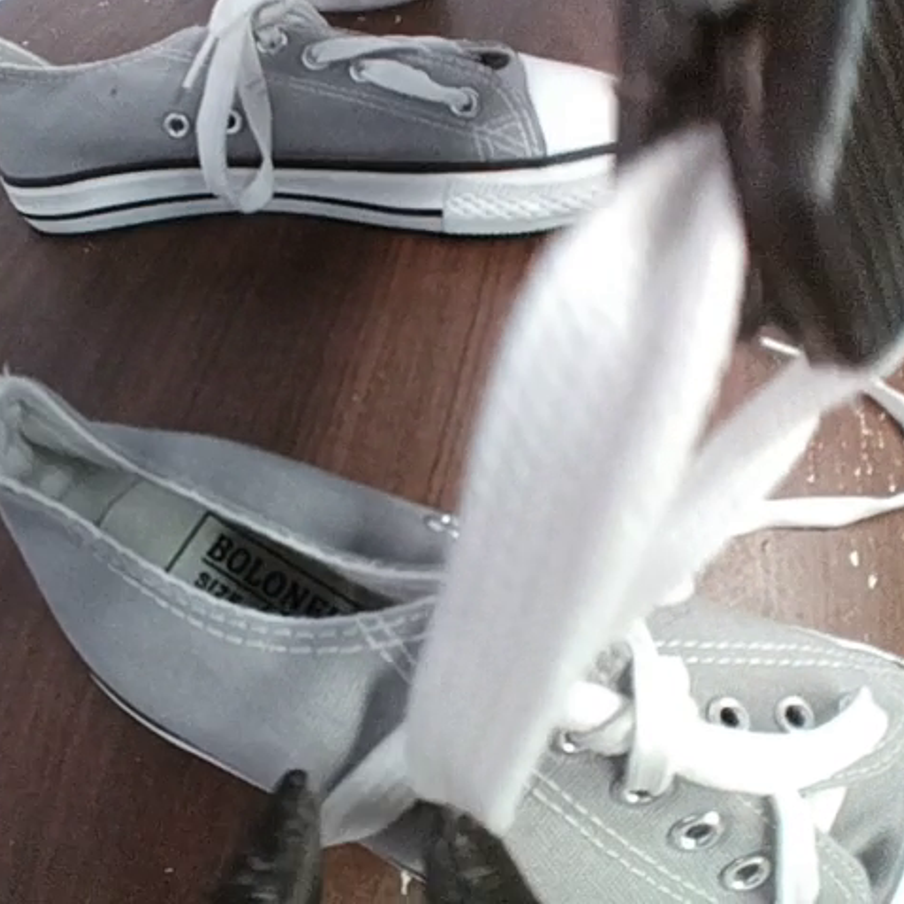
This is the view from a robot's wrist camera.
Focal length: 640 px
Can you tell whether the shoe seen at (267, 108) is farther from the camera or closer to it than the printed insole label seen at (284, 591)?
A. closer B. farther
B. farther
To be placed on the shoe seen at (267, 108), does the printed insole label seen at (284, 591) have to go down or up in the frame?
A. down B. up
B. up
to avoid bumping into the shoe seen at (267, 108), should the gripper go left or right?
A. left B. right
B. right
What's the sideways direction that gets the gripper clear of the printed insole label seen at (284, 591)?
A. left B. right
B. right
